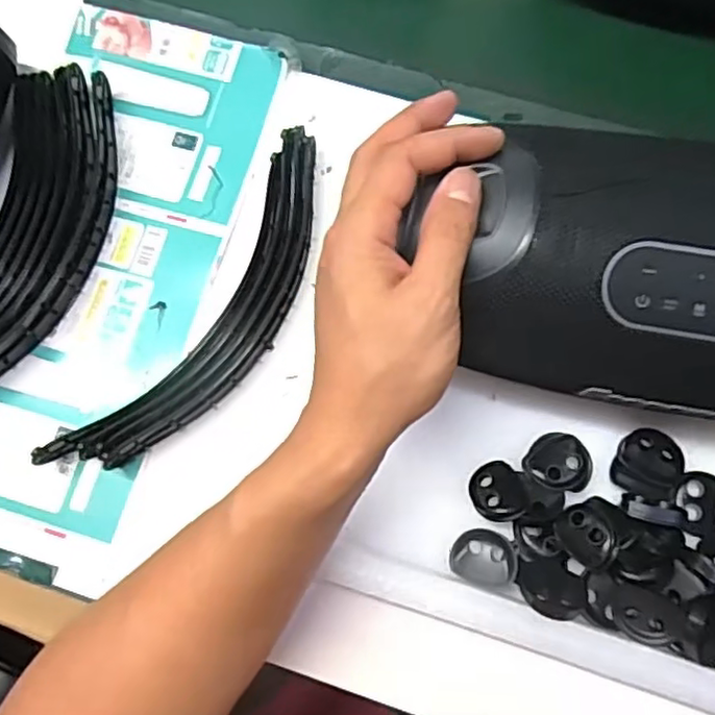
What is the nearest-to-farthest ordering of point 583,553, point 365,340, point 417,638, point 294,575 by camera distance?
point 365,340 < point 294,575 < point 583,553 < point 417,638

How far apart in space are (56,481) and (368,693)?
227mm

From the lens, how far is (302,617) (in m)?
0.393

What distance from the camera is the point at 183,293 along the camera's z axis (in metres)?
0.443

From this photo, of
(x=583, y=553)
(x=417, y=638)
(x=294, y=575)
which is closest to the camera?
(x=294, y=575)

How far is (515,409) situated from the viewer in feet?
1.307

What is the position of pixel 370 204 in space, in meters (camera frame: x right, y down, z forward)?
(0.005, -0.064, 0.283)

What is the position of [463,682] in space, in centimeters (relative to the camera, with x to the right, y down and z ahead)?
(6.1, 18.8, 39.0)

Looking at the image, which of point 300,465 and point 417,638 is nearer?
point 300,465

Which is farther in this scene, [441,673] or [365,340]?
[441,673]

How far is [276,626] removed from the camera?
1.066 feet

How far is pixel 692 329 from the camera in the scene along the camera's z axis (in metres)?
0.291

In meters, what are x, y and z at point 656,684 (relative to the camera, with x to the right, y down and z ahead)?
(0.152, 0.166, 0.342)

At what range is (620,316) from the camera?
0.293 meters

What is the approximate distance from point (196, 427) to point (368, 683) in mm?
183

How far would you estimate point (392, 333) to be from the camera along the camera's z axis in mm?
270

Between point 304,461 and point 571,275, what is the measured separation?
141mm

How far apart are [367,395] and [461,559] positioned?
15.3 cm

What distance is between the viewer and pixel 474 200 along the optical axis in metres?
0.290

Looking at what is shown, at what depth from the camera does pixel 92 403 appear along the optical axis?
1.404 feet

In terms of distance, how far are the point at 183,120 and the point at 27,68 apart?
0.110 metres

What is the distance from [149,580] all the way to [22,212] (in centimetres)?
25.6

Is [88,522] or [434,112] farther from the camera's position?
[88,522]
